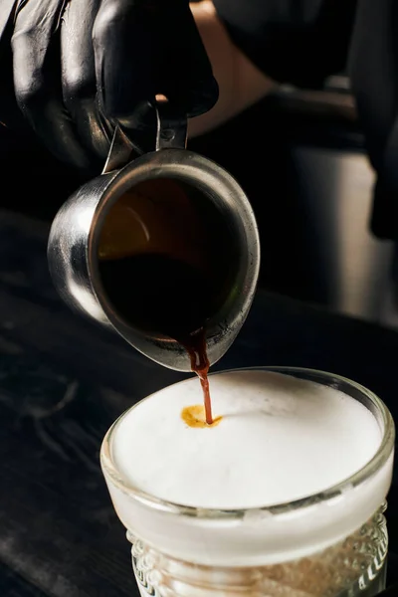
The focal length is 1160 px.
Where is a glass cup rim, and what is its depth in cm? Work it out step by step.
Position in the image: (268, 508)
Edge pixels: (114, 485), (393, 433)
Apparent size = sqrt((393 - 114)^2 + (485 - 433)^2) = 284 px
Physical size: about 7.9 cm
Distance from the camera = focal length * physical size / apparent size = 1160 * 7.9 / 284 = 32.3 cm
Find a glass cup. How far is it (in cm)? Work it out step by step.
Position in the image: (266, 534)
Edge pixels: (132, 552), (385, 506)
Apparent size = sqrt((385 - 132)^2 + (552 - 506)^2) = 257 px
Physical size: about 7.3 cm
Distance from the camera = focal length * physical size / apparent size = 1160 * 7.3 / 257 = 32.9 cm
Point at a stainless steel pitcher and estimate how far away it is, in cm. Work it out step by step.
Position in the image: (96, 210)
Edge pixels: (117, 128), (185, 369)
Apparent size = sqrt((185 - 117)^2 + (369 - 128)^2) = 250 px
Physical size: about 7.9 cm
Distance from the camera = focal length * physical size / apparent size = 1160 * 7.9 / 250 = 36.7 cm
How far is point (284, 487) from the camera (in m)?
0.32
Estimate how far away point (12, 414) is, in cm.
50.2
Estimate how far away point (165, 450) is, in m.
0.34
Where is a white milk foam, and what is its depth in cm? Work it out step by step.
Position in the image: (245, 442)
Edge pixels: (111, 452), (380, 432)
Apparent size = sqrt((380 - 111)^2 + (452 - 432)^2) = 270 px
Physical size: about 7.9 cm
Distance from the camera = focal length * physical size / apparent size = 1160 * 7.9 / 270 = 33.9 cm
